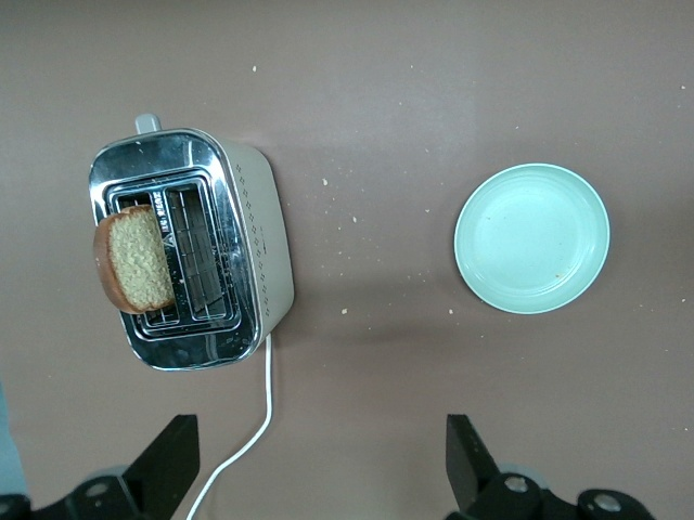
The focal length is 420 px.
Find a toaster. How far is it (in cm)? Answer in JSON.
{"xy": [261, 249], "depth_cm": 46.4}
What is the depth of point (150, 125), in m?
0.458
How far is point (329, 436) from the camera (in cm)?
64.7
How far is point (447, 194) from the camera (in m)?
0.568
